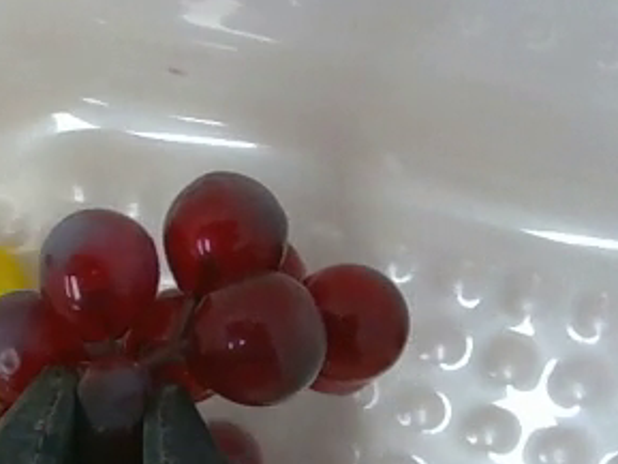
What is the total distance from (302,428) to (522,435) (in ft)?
0.184

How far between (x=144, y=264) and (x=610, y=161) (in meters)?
0.119

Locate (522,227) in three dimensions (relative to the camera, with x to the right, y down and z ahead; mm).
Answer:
(53, -1, 247)

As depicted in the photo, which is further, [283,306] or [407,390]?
[407,390]

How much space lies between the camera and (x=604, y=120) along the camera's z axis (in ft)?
0.640

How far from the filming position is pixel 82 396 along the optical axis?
12.7cm

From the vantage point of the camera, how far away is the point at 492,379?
0.806ft

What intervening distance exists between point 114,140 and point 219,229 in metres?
0.110

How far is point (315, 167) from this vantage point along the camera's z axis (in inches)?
9.84

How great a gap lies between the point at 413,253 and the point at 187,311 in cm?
10.7

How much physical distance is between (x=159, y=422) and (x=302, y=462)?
0.140m

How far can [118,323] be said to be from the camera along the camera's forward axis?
14.3cm

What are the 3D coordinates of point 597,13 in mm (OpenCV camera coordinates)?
(42, -33, 150)

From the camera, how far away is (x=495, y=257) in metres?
0.247

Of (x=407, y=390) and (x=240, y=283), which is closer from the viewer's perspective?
(x=240, y=283)

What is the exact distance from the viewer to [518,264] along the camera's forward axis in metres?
0.246

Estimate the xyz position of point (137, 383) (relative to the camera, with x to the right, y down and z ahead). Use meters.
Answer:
(-0.025, 0.022, 0.129)

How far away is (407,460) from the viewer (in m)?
0.247

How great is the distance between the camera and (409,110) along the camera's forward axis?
0.714ft

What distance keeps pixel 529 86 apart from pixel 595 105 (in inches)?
0.50
